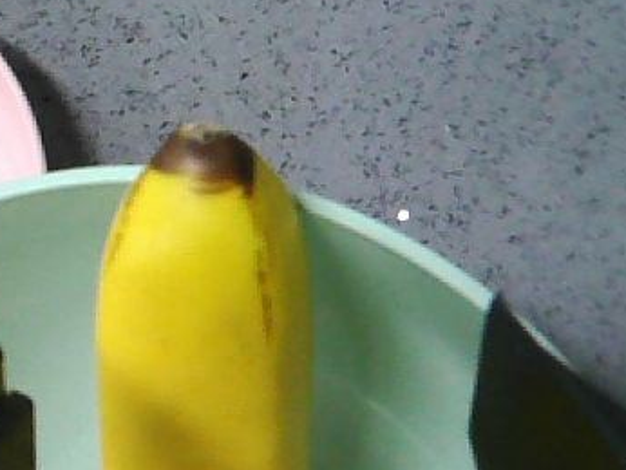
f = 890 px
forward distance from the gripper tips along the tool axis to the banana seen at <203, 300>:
0.024 m.
